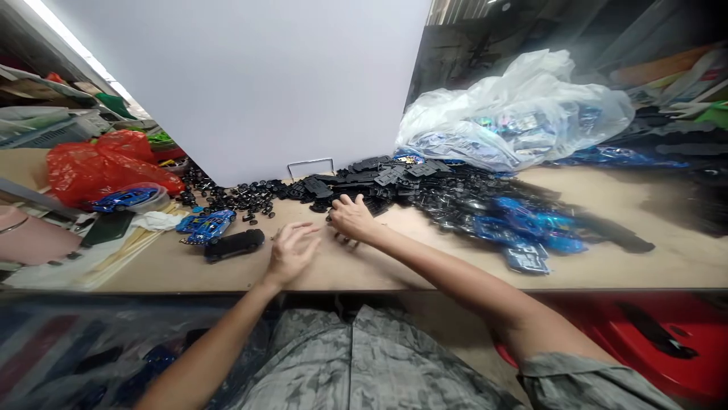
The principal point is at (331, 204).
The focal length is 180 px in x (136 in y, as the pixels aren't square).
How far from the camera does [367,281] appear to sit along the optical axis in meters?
0.342

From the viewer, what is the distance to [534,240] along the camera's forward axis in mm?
373

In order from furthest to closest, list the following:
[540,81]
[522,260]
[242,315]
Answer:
[540,81], [522,260], [242,315]

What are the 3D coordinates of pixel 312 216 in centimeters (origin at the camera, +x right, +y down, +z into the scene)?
(-5.1, 4.3, 47.9)

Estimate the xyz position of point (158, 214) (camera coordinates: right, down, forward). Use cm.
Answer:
(-46.4, 3.8, 47.5)

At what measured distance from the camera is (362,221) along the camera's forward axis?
13.38 inches

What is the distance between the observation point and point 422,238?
41.9 centimetres

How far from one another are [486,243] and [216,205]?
720 millimetres

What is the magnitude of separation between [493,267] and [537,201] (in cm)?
30.0

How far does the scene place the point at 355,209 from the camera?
354 millimetres

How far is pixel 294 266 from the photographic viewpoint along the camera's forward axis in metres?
0.299

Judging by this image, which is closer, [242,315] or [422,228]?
[242,315]

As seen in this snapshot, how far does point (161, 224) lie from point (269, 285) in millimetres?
398

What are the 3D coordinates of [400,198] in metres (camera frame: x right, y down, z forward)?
(0.188, -0.019, 0.481)

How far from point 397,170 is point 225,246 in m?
0.531

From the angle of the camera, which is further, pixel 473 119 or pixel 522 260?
pixel 473 119

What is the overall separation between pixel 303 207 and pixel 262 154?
28.9 centimetres

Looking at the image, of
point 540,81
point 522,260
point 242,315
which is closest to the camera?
point 242,315

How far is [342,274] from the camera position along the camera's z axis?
0.354 metres

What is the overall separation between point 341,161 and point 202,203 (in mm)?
486

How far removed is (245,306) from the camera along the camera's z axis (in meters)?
0.273

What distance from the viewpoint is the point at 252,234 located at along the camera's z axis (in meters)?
0.413
